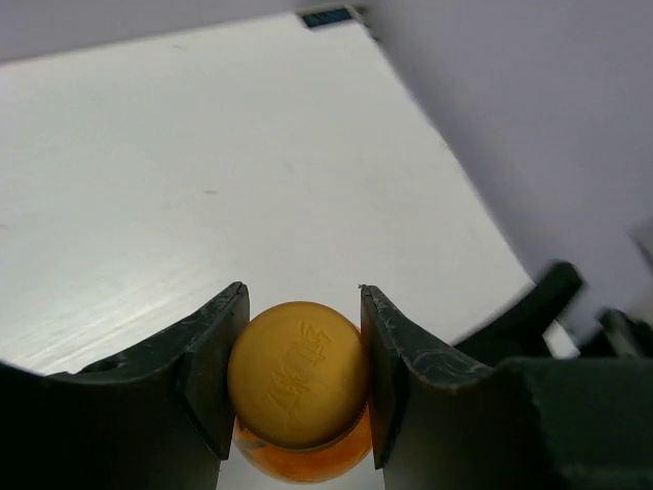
Operator: From the camera, how far is the spot at (429, 48)? No need to be exact.
Robot: 26 inches
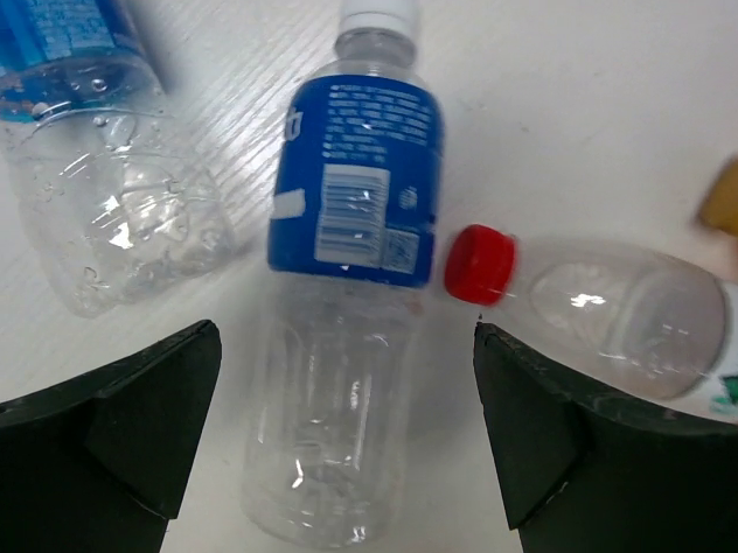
Operator: From the camera, how far is the spot at (253, 421)? No need to be exact.
Robot: 9 inches
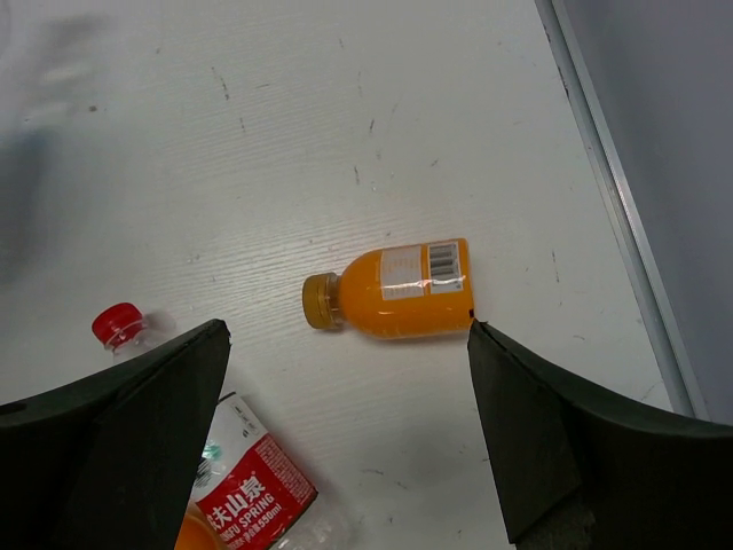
Operator: From the camera, how far is the spot at (299, 84)? No need to be exact.
Robot: 15 inches
